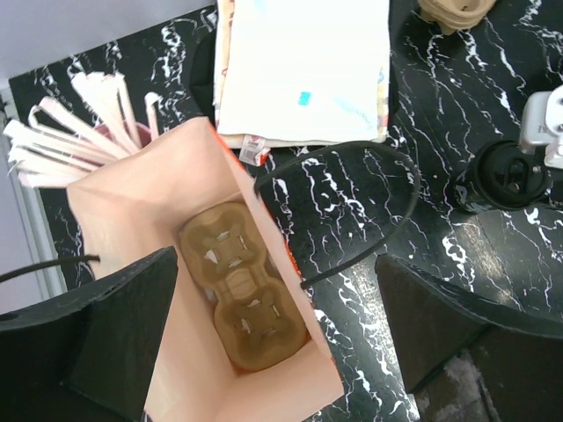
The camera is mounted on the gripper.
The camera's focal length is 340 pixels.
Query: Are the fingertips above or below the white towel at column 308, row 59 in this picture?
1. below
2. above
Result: 1
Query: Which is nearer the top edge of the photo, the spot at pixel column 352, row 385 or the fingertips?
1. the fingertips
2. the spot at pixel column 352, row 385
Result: 1
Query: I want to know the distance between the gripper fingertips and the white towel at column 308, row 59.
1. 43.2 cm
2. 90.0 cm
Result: 1
